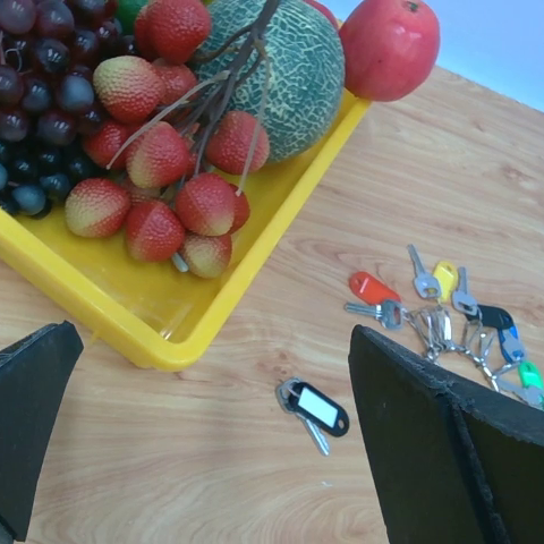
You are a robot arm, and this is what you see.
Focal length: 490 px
Q1. If this photo were rotated 90 degrees clockwise, would the red tag at column 367, row 288 end up nearer the bottom or top?
A) bottom
B) top
A1. A) bottom

Q2. Which side of the red tag at column 367, row 288, right or left in the camera view, faces away from the blue-tagged key at column 511, row 346?
A) left
B) right
A2. A) left

